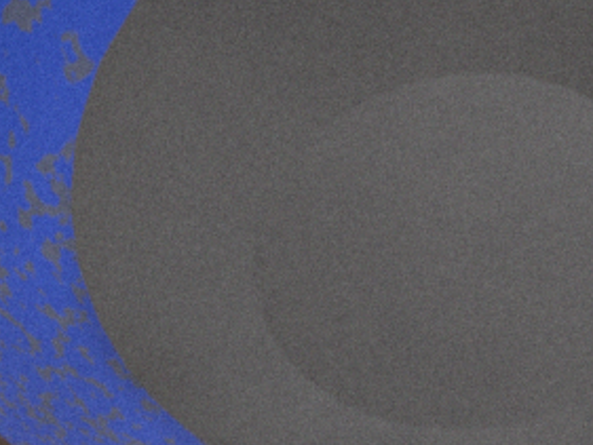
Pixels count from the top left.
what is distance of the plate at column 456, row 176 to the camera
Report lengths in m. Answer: 0.110 m
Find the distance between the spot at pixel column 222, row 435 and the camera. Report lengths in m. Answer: 0.168 m
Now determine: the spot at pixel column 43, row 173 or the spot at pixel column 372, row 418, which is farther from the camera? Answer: the spot at pixel column 372, row 418
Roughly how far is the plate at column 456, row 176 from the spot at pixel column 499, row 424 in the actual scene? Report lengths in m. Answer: 0.116 m
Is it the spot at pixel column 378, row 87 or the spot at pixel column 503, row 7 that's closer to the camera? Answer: the spot at pixel column 503, row 7
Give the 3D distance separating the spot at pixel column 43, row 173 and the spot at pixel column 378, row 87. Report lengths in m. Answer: 0.116 m
